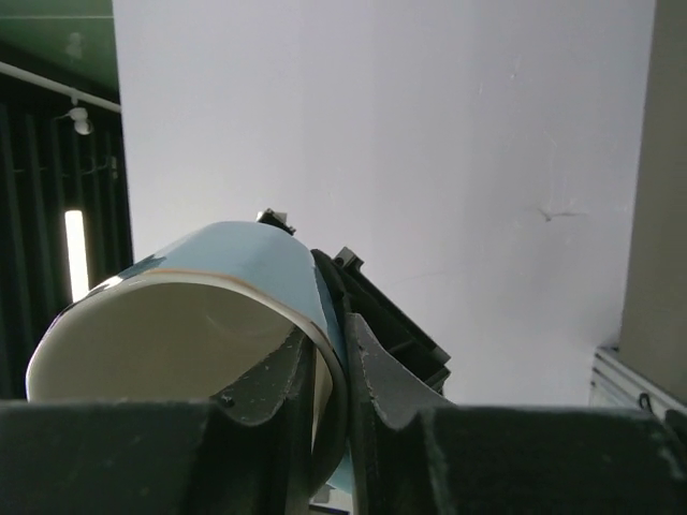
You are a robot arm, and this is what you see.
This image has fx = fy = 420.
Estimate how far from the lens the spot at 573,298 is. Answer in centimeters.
81 centimeters

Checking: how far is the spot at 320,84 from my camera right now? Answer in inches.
30 inches

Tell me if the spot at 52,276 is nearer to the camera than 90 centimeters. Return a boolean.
false

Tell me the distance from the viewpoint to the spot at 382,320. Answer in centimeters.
23 centimeters

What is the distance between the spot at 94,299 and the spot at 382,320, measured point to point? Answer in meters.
0.15 meters

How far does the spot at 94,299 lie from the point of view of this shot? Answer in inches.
4 inches

